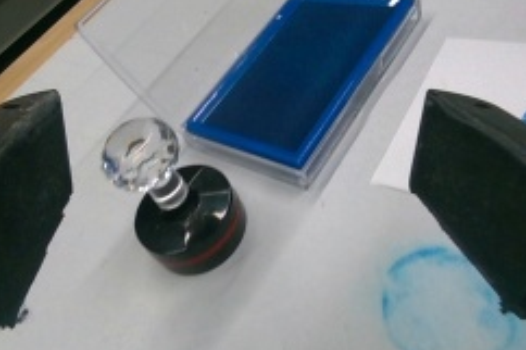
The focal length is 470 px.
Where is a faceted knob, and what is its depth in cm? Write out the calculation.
Pixel: (142, 144)
Opposite edges: (136, 190), (166, 125)
Apparent size = sqrt((166 - 136)^2 + (190 - 125)^2) = 72 px
Actual size ≈ 3.0 cm
Depth = focal length * actual size / apparent size = 470 * 3.0 / 72 = 19.6 cm
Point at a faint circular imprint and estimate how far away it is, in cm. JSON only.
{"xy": [453, 331], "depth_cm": 17.1}
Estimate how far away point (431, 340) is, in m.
0.173
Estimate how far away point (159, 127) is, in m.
0.197
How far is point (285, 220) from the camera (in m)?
0.230
